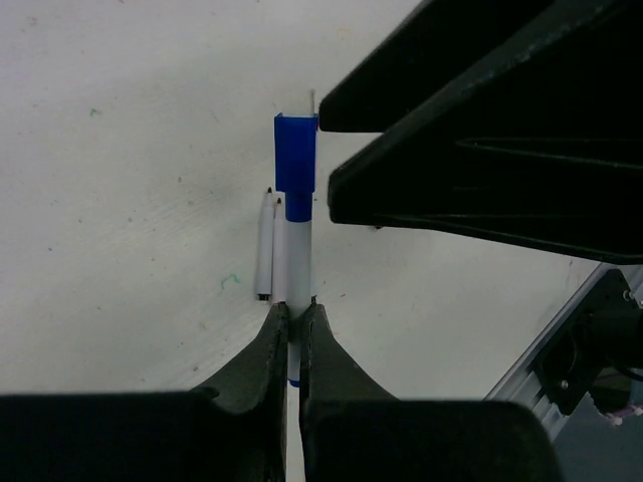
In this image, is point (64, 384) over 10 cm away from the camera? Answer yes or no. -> yes
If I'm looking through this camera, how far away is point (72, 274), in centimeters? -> It's 24.5 cm away.
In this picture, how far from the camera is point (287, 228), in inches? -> Around 4.9 in.
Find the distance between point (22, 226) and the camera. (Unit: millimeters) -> 237 mm, roughly.
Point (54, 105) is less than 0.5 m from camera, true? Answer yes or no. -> yes
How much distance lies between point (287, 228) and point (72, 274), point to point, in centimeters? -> Somewhere around 19.2 cm.
